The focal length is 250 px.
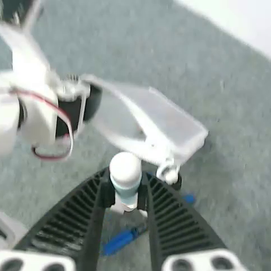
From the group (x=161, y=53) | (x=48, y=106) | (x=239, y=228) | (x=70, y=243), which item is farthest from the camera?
(x=161, y=53)

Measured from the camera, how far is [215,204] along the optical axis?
0.412m

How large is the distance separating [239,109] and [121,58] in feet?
0.934

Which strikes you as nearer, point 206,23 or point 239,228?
point 239,228

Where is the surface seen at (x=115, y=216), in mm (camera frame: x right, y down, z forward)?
(-29, 119, 374)

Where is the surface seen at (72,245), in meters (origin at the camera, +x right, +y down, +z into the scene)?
(-0.020, 0.036, 0.084)

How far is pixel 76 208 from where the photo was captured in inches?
3.96

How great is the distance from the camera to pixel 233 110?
0.519 metres

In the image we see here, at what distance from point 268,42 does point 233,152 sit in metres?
0.290

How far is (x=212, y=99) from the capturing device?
534mm

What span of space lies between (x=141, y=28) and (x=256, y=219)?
1.626 ft

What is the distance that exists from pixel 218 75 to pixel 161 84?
134mm

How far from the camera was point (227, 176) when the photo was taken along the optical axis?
440 millimetres

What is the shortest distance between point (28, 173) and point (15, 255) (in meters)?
0.364

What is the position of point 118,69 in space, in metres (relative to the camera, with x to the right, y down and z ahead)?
(-0.038, -0.148, 0.570)

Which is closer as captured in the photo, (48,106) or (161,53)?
(48,106)

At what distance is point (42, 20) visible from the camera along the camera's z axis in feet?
2.100

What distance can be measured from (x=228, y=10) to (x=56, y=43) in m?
0.405

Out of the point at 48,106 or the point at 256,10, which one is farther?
the point at 256,10

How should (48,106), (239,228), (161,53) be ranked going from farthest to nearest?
(161,53), (239,228), (48,106)

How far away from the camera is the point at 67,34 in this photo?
2.031ft

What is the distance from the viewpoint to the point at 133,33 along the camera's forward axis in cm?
62.9

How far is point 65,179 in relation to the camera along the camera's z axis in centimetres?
40.1
